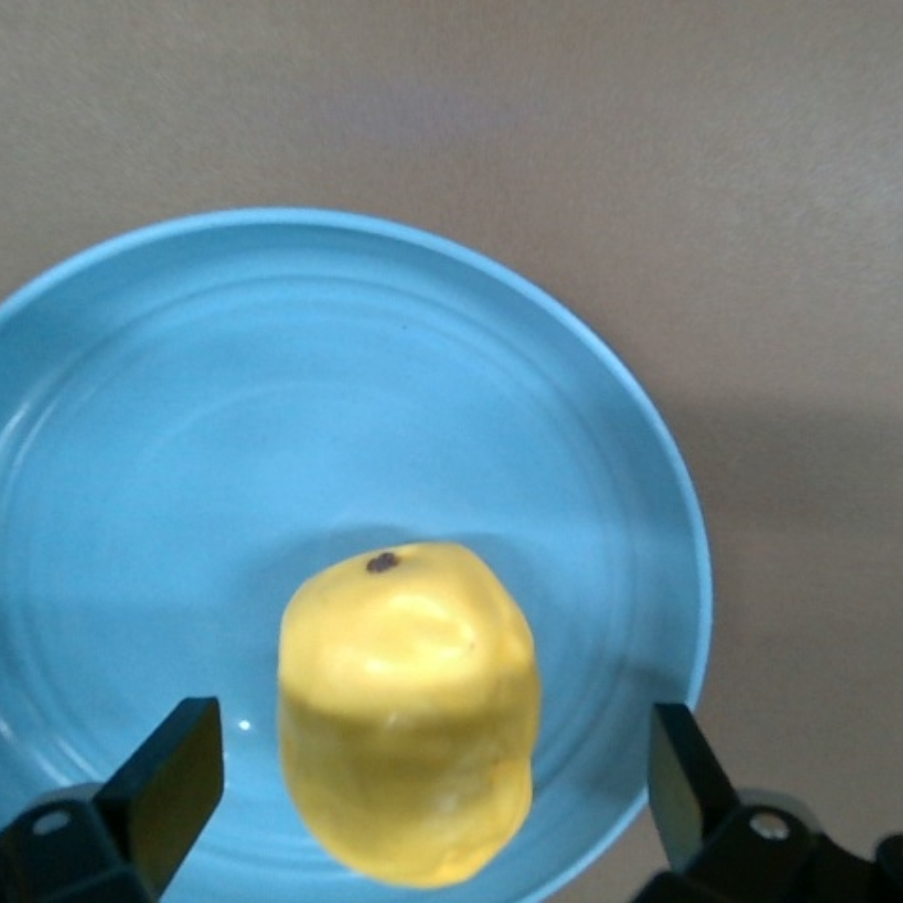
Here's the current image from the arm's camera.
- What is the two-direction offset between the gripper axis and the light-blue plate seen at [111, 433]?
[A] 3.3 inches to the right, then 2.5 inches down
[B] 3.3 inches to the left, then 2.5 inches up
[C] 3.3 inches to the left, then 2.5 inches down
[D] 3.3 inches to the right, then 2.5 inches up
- [B]
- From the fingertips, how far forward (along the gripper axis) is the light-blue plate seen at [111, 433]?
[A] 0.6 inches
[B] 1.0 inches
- [B]
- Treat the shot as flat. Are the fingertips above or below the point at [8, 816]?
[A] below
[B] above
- [B]
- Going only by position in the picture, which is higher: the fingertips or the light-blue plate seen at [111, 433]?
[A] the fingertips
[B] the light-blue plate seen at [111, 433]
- [B]
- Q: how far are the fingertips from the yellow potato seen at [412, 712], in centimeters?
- 1.0 centimeters
